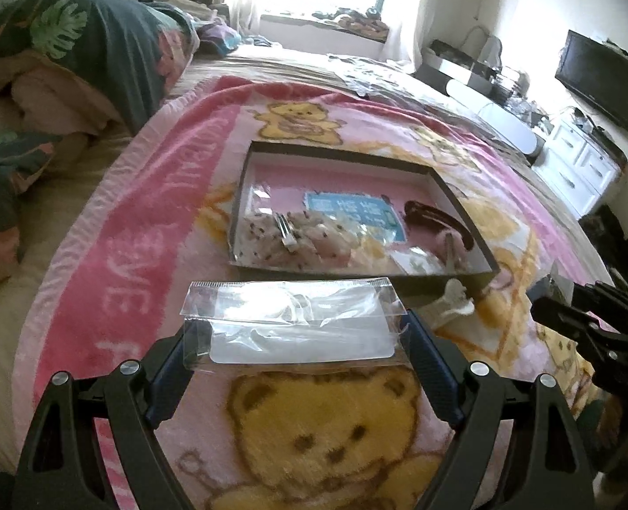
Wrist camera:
In the comparison between the surface at (408, 120) and the pink bear blanket @ (136, 244), the closer to the camera is the pink bear blanket @ (136, 244).
In camera coordinates, the surface at (234, 453) has a depth of 5.6in.
For the surface at (219, 42) versus the surface at (521, 321), closer to the camera is the surface at (521, 321).
Taking the surface at (277, 375) as the reference, the surface at (453, 222) is farther away by 5.3in.
